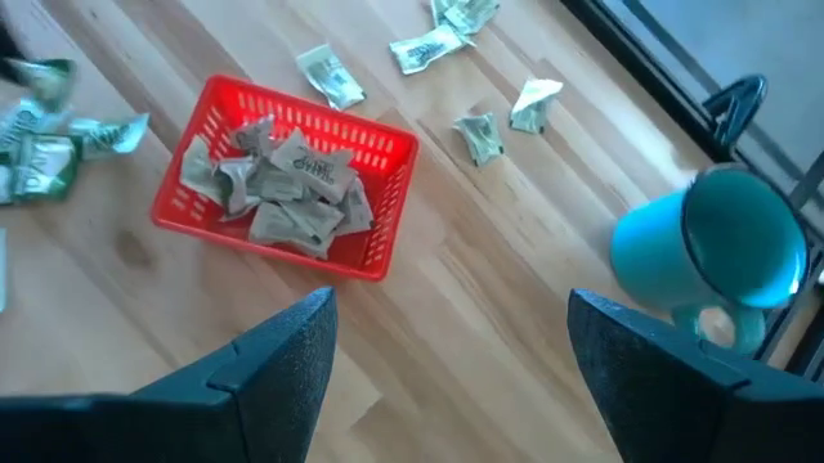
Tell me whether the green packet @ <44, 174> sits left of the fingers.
Yes
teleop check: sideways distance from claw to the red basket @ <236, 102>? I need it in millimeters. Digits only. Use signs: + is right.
-145
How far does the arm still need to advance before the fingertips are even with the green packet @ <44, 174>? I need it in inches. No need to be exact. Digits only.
8
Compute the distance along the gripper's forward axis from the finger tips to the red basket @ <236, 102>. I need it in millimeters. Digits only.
224
